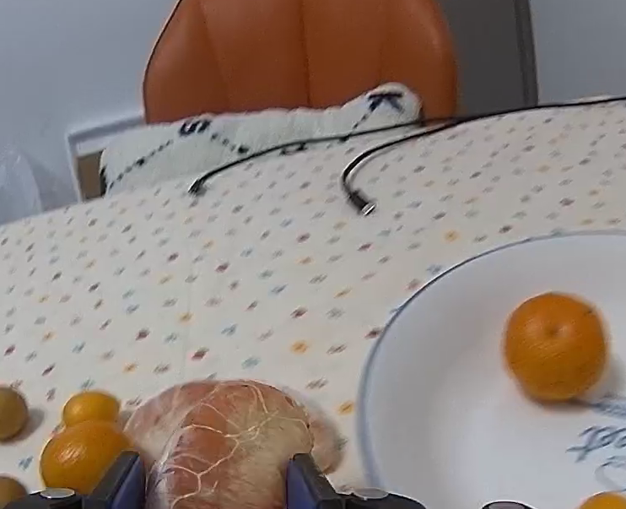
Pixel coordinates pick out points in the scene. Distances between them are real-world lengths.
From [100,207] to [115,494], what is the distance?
0.46m

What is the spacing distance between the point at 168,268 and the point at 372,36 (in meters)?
0.59

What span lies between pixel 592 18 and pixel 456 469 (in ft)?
4.73

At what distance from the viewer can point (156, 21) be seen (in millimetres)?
1596

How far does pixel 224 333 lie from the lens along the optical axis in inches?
12.86

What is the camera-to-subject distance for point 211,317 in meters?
0.34

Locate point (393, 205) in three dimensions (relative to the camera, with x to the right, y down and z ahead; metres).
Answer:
(0.056, -0.034, 0.432)

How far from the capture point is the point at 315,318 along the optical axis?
325mm

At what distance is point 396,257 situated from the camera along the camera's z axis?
363mm

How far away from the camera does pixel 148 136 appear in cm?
89.9

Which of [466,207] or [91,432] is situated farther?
[466,207]

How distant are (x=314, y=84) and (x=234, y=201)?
0.51 m

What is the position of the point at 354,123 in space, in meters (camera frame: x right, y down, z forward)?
(0.057, -0.171, 0.818)

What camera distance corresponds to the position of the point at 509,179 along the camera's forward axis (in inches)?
16.81

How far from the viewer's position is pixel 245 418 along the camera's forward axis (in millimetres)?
138

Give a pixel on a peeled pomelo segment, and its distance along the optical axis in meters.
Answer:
[214,501], 0.122 meters

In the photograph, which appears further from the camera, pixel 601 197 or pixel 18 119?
pixel 18 119

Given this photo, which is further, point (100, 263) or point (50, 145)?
point (50, 145)

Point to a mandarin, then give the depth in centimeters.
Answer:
(556, 345), 22.2 centimeters
